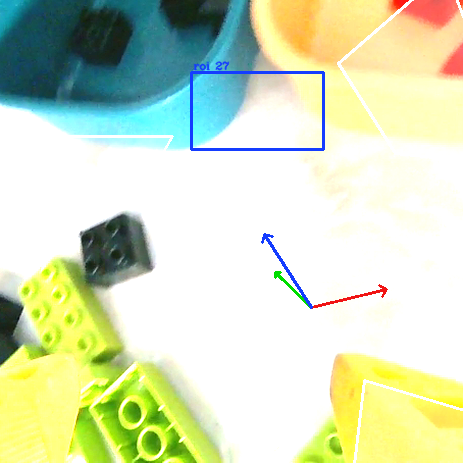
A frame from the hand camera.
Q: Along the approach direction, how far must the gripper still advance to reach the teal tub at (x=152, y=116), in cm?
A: Estimated 11.9 cm.
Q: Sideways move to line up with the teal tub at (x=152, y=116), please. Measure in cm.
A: 2.3 cm to the left, approximately.
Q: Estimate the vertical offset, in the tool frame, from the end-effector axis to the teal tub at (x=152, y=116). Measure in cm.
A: Jog 3.6 cm up.
